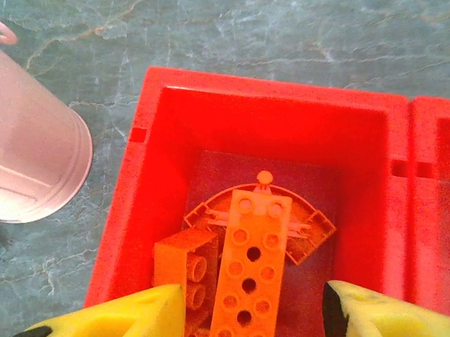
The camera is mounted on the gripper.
Which of the translucent pink cup at (35, 145) or the orange block at (184, 266) could be slid left, as the camera sees it, without getting any closer to the other?
The translucent pink cup.
If this photo were rotated a quarter turn clockwise, would the orange block at (184, 266) end up below or above the translucent pink cup at (35, 145)?
Below.
If a horizontal line sweeps up the photo from its bottom edge, which would it touch first, the orange block at (184, 266) or the translucent pink cup at (35, 145)?
The orange block.
